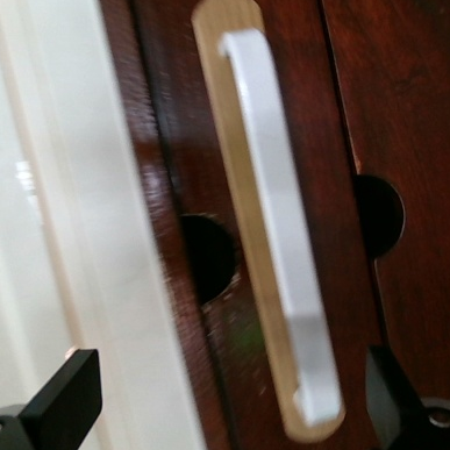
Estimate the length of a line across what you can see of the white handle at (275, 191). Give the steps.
Actual span ≈ 16.5 cm
Opposite edges: (240, 30), (326, 421)
Span in pixels = √((326 − 240)² + (421 − 30)²) = 400 px
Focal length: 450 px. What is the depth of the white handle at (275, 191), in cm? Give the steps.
Depth = focal length × actual span / span in pixels = 450 × 16.5 / 400 = 18.6 cm
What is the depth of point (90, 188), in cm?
19.4
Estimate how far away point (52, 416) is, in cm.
11.4
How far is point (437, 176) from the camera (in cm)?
21.8
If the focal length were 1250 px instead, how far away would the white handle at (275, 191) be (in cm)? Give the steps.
Depth = focal length × actual span / span in pixels = 1250 × 16.5 / 400 = 51.6 cm
